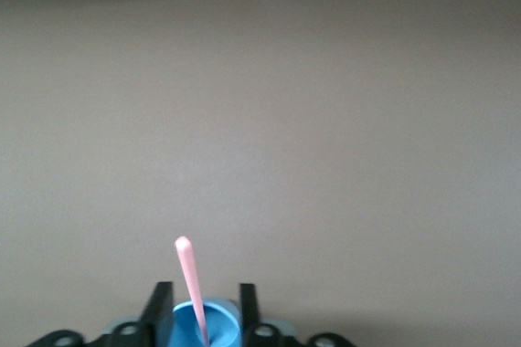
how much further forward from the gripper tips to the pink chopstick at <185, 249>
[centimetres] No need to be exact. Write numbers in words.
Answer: seven centimetres
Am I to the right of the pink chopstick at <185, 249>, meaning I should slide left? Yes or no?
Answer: yes
